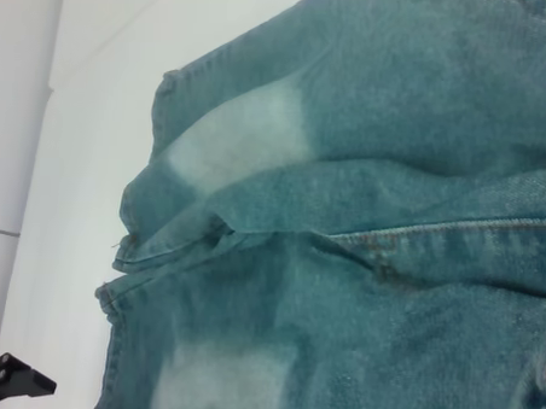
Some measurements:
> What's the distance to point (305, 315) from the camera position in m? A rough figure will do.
0.39
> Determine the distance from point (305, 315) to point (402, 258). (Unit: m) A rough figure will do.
0.08
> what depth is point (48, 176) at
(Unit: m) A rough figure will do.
0.86
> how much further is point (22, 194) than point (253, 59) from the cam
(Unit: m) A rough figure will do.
0.44
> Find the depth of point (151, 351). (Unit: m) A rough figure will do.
0.53
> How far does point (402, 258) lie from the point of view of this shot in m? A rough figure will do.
0.33
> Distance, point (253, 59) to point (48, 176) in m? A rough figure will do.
0.46
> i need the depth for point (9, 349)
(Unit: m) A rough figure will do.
0.83
